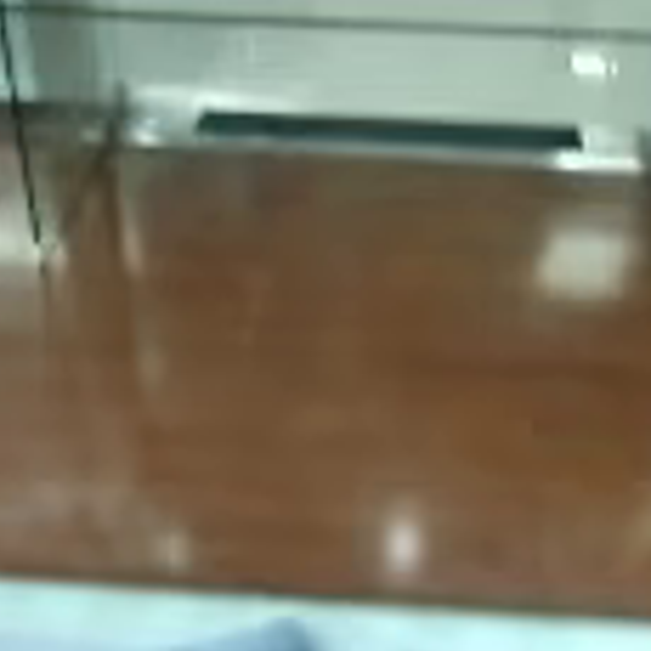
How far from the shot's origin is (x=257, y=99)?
4.297ft

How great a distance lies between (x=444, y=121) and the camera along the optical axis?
129.0cm

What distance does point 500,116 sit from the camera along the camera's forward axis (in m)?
1.276

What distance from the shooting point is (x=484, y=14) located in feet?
4.016
